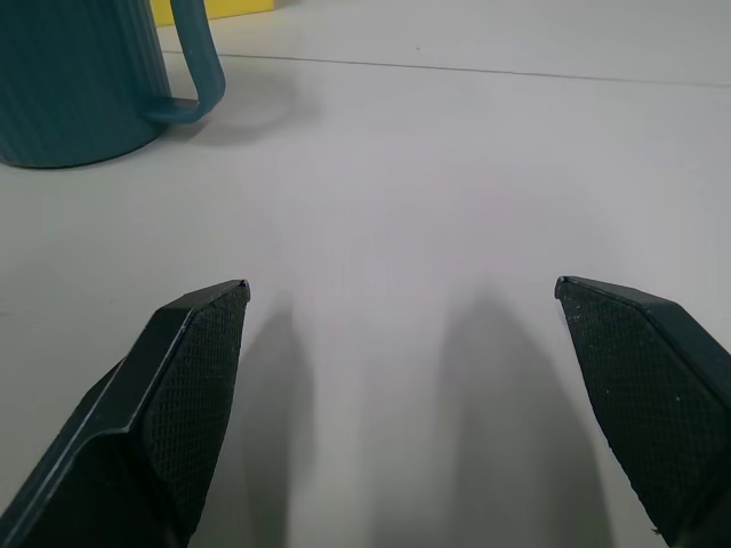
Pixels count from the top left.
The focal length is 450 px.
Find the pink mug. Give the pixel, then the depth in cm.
I don't see the pink mug anywhere in the frame.
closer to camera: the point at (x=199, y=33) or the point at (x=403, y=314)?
The point at (x=403, y=314) is closer to the camera.
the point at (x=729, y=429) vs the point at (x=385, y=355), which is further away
That would be the point at (x=385, y=355).
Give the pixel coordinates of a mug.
(x=80, y=80)
